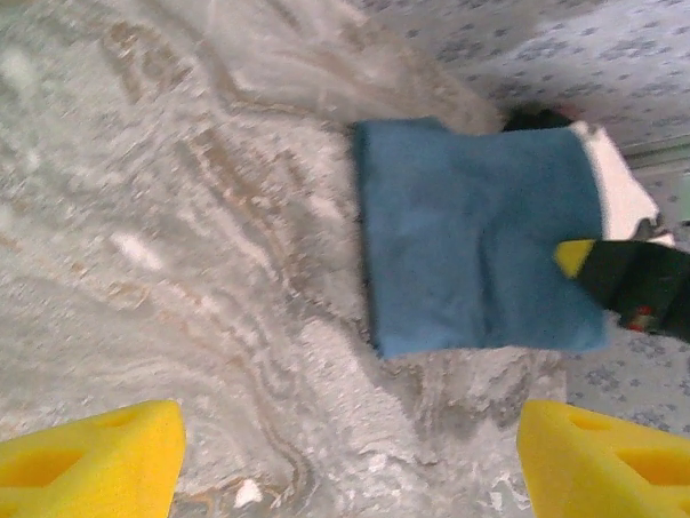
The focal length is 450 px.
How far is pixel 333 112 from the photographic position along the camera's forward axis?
1.263 ft

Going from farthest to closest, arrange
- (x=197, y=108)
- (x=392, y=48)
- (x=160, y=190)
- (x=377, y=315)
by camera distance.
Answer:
(x=392, y=48) → (x=377, y=315) → (x=197, y=108) → (x=160, y=190)

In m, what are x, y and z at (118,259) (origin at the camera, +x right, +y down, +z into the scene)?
(-0.131, 0.000, 0.257)

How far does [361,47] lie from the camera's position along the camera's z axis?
0.42 m

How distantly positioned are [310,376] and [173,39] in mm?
256

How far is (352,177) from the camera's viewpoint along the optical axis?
1.303 ft

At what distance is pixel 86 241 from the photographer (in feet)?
0.81

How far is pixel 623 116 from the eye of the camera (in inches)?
24.11

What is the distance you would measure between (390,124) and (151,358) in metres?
0.28

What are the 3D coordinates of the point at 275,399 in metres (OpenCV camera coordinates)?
(-0.050, 0.102, 0.326)

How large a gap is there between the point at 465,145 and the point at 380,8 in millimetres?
151

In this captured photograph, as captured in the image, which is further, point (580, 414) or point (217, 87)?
point (217, 87)

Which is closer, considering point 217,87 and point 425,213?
point 217,87

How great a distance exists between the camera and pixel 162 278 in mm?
274

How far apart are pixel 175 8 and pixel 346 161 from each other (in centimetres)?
17.2

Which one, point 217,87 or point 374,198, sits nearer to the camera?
point 217,87

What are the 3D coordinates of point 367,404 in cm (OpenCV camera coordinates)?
(1.9, 12.7, 39.2)

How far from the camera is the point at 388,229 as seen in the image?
1.308 feet

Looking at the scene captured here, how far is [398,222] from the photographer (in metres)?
0.40

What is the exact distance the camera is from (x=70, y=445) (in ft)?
0.23

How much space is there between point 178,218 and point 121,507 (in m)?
0.23

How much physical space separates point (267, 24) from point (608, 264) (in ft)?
1.07

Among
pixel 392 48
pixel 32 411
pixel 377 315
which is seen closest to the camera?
pixel 32 411
